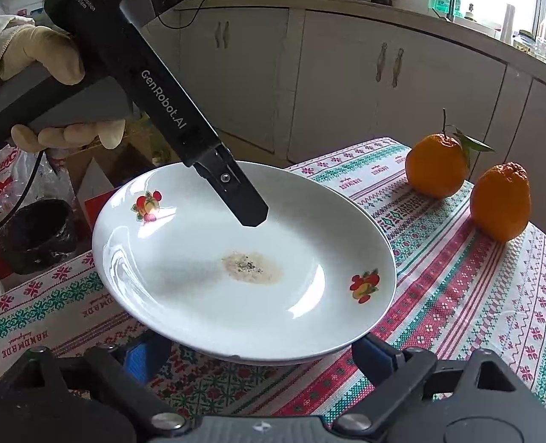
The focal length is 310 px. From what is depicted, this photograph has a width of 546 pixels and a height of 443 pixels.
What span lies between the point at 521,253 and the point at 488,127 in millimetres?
679

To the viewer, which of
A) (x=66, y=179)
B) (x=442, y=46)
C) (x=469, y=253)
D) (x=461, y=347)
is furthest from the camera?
(x=66, y=179)

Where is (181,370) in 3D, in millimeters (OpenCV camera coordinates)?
(-55, 88, 168)

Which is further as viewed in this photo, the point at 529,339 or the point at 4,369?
the point at 529,339

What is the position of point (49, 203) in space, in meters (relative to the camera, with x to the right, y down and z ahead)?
(-0.663, -0.074, 0.778)

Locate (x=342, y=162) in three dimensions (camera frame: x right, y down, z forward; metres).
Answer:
(0.091, -0.079, 0.408)

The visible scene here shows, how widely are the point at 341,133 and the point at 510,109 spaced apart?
0.648 meters

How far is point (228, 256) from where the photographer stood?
0.189m

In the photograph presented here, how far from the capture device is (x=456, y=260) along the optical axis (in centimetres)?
27.8

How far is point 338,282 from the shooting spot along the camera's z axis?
180 millimetres

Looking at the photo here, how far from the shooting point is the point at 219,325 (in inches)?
5.76

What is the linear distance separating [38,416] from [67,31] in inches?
7.75

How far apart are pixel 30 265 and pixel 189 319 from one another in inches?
30.25

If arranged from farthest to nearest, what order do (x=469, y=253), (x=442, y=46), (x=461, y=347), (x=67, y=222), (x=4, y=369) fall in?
(x=442, y=46), (x=67, y=222), (x=469, y=253), (x=461, y=347), (x=4, y=369)

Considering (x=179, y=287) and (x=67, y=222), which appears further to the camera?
(x=67, y=222)

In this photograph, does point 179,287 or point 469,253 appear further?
point 469,253

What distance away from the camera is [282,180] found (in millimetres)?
234

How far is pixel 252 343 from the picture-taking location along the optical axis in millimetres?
138

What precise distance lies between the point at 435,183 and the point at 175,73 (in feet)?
5.769

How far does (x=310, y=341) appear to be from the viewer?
0.454 feet

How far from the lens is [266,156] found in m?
1.515

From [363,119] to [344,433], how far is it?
45.92 inches

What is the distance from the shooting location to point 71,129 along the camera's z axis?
0.172 metres
